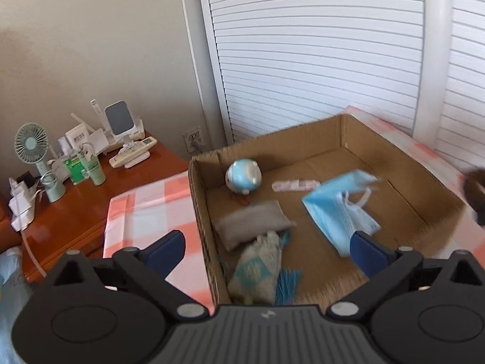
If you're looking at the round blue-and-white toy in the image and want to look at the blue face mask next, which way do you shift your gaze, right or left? Right.
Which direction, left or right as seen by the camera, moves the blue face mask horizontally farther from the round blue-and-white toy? Right.
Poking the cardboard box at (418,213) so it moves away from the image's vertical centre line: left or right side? Left.
